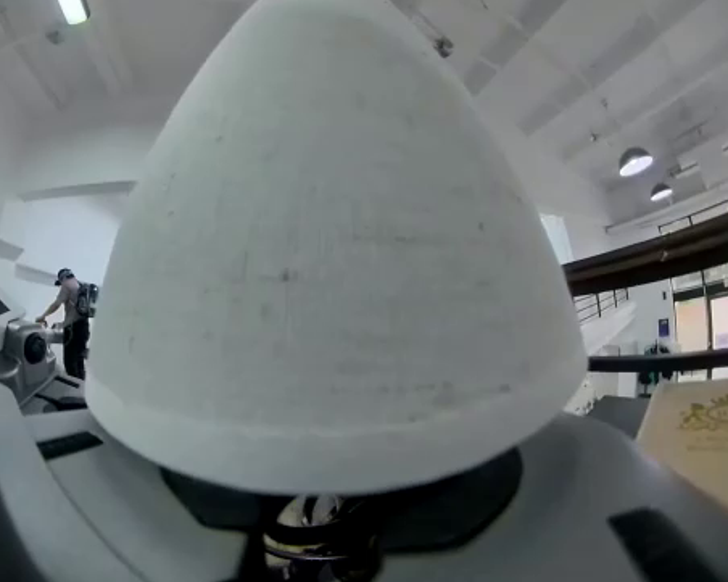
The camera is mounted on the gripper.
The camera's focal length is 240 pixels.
pixel (533, 176) or pixel (187, 52) nearer camera - pixel (187, 52)
straight-line distance pixel (550, 174) to pixel (131, 133) - 20.7 feet
pixel (538, 108) camera distance - 9.1 feet
pixel (550, 174) z distance from camera - 12.1 feet
estimated depth of pixel (535, 163) - 11.7 feet
pixel (455, 71) depth from viewpoint - 7.5 feet
pixel (131, 133) range from camera - 4.8 feet
3D dist pixel (187, 52) to pixel (455, 71) - 10.3 feet
